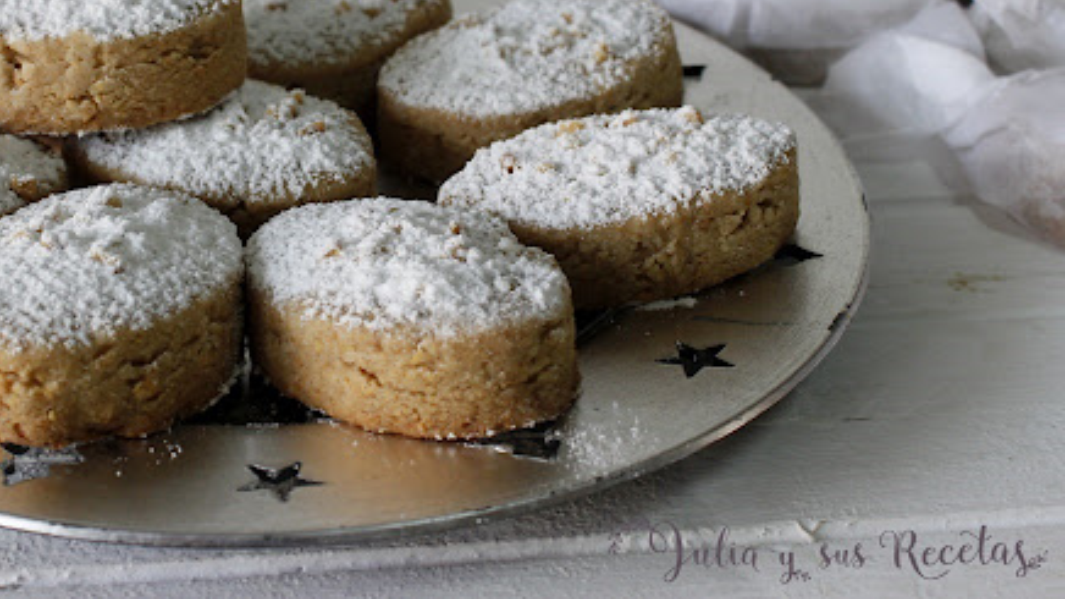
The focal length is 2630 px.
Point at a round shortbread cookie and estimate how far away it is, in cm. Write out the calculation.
Position in the image: (641, 199)
Edges: (440, 196), (797, 199)
Apparent span = sqrt((797 - 440)**2 + (199 - 196)**2) = 357 px
Physical span ~ 6.7 cm
Distance from the camera = focal length * physical span / apparent span = 2630 * 6.7 / 357 = 49.4 cm
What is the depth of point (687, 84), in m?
0.583
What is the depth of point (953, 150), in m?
0.574
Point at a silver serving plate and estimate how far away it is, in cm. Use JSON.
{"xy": [255, 429], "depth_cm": 45.8}
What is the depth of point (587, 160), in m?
0.499
